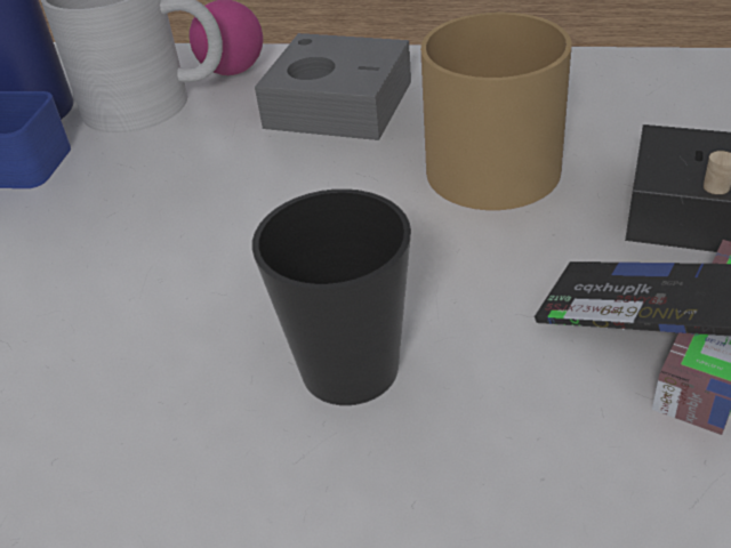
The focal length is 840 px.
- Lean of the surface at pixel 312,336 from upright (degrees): 7
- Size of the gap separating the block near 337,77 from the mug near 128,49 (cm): 4.1
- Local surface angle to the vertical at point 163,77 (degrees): 0
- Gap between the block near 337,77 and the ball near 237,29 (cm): 3.0
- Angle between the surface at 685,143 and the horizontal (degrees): 0
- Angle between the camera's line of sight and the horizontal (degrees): 41
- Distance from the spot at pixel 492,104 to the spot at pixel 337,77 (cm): 15.5
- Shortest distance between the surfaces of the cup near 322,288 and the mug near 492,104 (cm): 10.9
